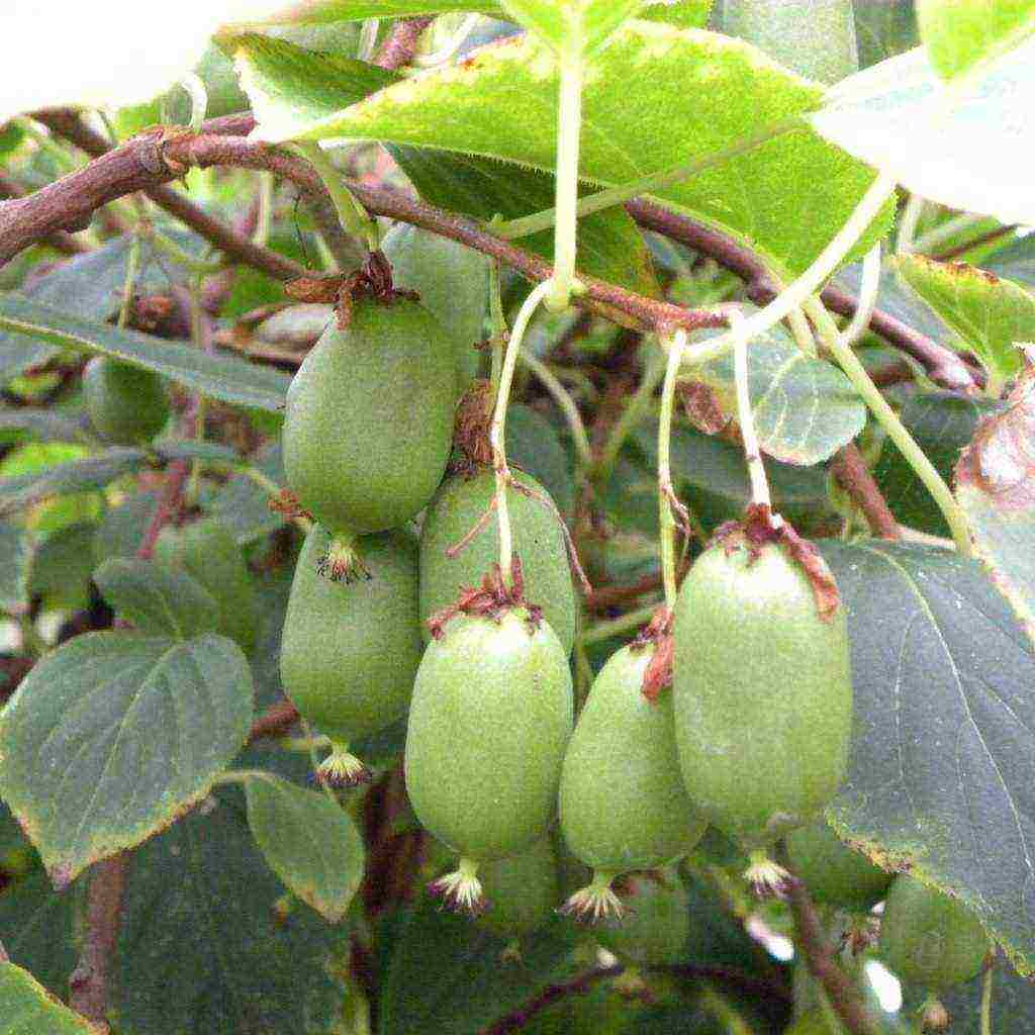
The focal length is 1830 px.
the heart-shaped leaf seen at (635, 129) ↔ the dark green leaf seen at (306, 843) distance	108 mm
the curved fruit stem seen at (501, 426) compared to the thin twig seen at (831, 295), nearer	The curved fruit stem
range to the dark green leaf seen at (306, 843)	238 mm
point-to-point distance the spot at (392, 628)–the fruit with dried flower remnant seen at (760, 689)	49 mm
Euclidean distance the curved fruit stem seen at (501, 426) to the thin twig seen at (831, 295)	84 mm
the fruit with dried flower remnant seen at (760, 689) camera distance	154 mm
